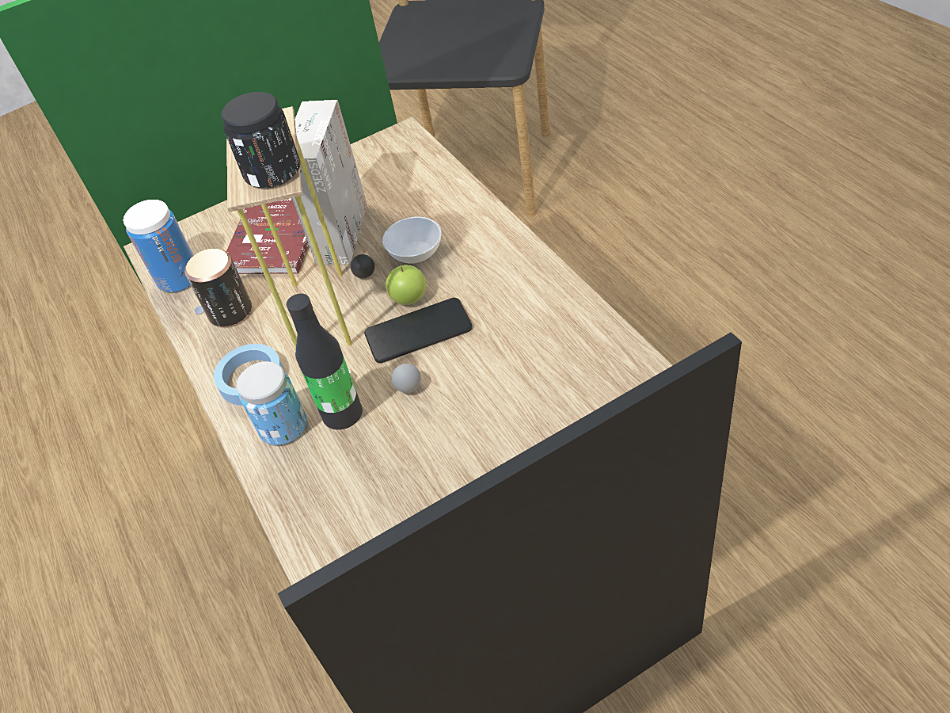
[request] Which of the can at column 218, row 287 and the jar at column 260, row 139 is at the front, depth-wise? Reply in plain English.
[reply] The jar, I think.
[request] Which of pixel column 523, row 542 and the bowl at column 412, row 239 is at the front, depth-wise? Reply in plain English.
[reply] Pixel column 523, row 542, I think.
[request] Which of pixel column 348, row 215 and pixel column 319, row 371 is at the front, depth-wise? Reply in plain English.
[reply] Pixel column 319, row 371, I think.
[request] Which of pixel column 316, row 578 and pixel column 11, row 656 is at the front, depth-wise? Reply in plain English.
[reply] Pixel column 316, row 578, I think.
[request] Which of pixel column 189, row 389 and pixel column 681, row 58 is at the front, depth-wise? Reply in plain English.
[reply] Pixel column 189, row 389, I think.
